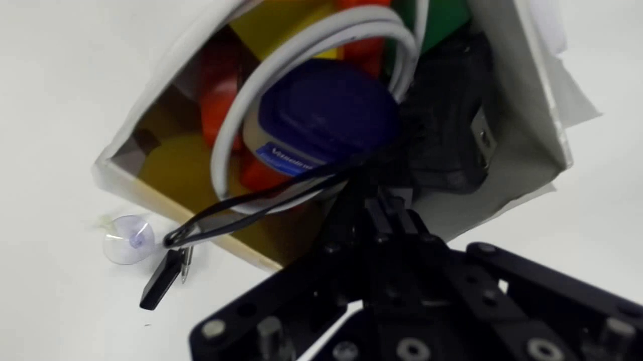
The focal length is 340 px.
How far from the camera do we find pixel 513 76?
18.1 centimetres

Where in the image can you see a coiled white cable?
[219,165]

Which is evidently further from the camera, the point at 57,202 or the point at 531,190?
the point at 57,202

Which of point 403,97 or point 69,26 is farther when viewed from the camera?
point 69,26

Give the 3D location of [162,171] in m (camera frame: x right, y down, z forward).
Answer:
(-0.081, -0.004, 0.180)

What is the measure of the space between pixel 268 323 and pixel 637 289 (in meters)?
0.64

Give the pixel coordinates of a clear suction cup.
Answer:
[129, 239]

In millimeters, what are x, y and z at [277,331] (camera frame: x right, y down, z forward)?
(-10, 38, 86)

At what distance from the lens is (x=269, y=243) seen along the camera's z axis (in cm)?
22.4

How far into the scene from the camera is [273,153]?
6.87 inches

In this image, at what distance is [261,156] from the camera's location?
0.18m

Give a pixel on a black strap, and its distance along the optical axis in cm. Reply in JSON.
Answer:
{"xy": [225, 204], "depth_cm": 15.9}

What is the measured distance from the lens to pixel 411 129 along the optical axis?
166 millimetres

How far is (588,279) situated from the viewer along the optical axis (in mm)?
465

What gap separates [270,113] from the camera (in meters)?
0.15

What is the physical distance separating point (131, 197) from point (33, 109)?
134 mm

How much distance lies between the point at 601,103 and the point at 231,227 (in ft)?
1.03

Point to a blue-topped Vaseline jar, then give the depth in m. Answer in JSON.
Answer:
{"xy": [316, 122], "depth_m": 0.146}

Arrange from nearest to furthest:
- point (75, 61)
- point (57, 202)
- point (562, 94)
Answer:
point (562, 94), point (75, 61), point (57, 202)

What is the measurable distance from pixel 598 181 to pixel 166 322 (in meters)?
0.51

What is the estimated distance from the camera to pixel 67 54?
8.51 inches
